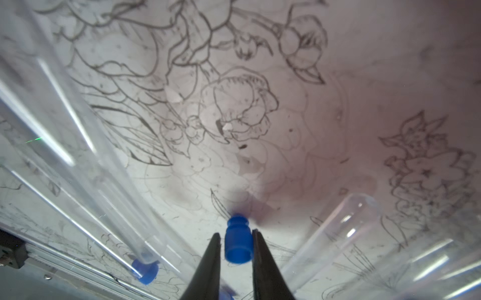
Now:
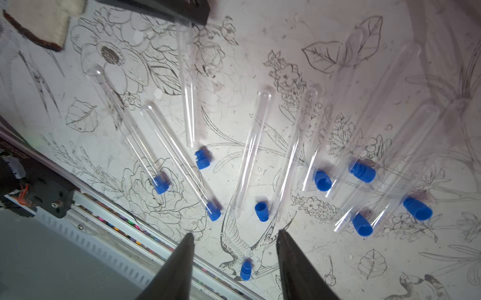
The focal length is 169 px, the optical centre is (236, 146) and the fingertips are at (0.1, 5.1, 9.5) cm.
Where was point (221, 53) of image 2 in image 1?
[270, 102]
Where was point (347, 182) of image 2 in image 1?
out of view
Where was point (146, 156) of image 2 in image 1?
[113, 235]
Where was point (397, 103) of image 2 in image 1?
out of view
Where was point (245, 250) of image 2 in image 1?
out of view
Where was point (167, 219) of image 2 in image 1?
[160, 286]
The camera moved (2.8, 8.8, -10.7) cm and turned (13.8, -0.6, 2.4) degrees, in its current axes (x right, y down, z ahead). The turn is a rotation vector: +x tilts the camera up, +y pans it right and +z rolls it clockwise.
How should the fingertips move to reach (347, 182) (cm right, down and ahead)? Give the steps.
Match in image 1: out of view, so can't triangulate
Depth by eye ≈ 19.2 cm
Right of the camera ≈ 12.7 cm
Down from the camera ≈ 3.8 cm
Offset = (right, down, depth) − fingertips = (12.7, 3.8, 19.2) − (0.1, 5.1, 9.5) = (12.6, -1.3, 9.7) cm
Between the fingers? no
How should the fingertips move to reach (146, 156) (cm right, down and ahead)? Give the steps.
Match in image 1: (113, 235)
Lens distortion: small
Corrected for the turn = (113, 235) rotated by (-13.8, 0.6, -2.4) degrees = (99, 301)
Parallax in y = 301 − 156 = 145 px
Pixels from centre = 301 − 146 = 155 px
Depth = (focal length × move down − pixels from centre × move ahead) / parallax = (169 × 8.8 − 155 × (-10.7)) / 145 = (1487.2 − (-1658.5)) / 145 = 3145.7 / 145 = 21.7 cm
Right of the camera = (x − centre x) × depth / focal length = (146 − 236) × 21.7 / 169 = -11.6 cm
Down from the camera = (y − centre y) × depth / focal length = (156 − 146) × 21.7 / 169 = 1.3 cm
Offset = (right, down, depth) − fingertips = (-11.6, 1.3, 21.7) − (0.1, 5.1, 9.5) = (-11.7, -3.8, 12.2) cm
Between the fingers? no
